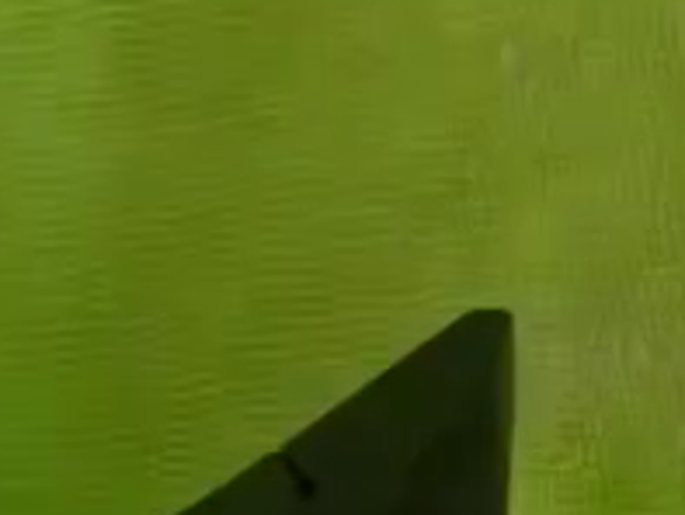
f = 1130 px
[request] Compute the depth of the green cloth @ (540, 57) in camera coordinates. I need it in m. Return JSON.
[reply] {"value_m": 0.151}
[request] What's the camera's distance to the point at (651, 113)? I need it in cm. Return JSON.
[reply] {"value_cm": 14.5}
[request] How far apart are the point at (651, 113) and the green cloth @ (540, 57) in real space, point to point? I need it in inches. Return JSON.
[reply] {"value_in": 0.7}
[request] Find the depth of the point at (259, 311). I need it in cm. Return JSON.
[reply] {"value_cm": 16.8}
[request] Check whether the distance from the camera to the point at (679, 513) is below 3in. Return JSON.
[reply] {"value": false}
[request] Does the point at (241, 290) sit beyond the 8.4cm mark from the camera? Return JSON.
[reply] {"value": true}
